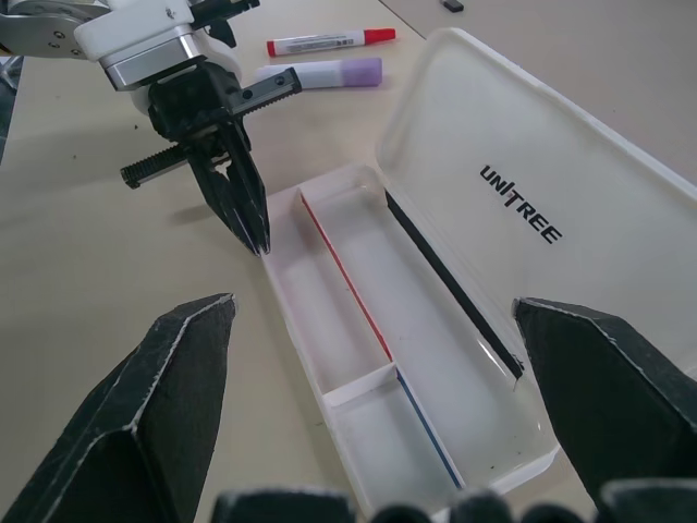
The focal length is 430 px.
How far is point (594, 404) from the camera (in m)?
0.074
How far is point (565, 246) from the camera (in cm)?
17.8
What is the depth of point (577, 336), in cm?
7.8
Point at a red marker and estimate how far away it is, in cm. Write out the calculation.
Position in the image: (352, 38)
Edges: (267, 48), (394, 33)
Span in pixels = √((394 − 267)² + (48 − 33)²) = 128 px
Actual span ≈ 12.5 cm
Distance = focal length × actual span / span in pixels = 430 × 12.5 / 128 = 42.0 cm
